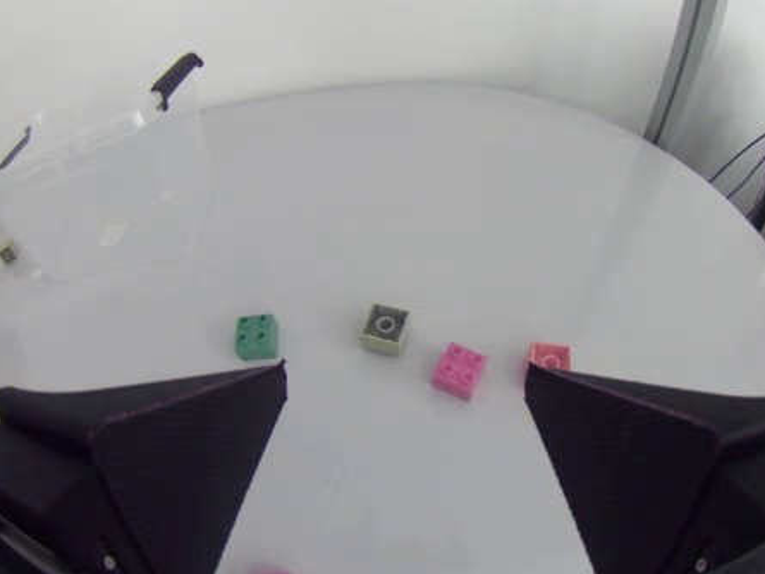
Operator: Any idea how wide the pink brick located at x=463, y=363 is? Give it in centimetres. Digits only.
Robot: 3.2
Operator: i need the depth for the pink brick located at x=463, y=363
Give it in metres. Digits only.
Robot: 0.275
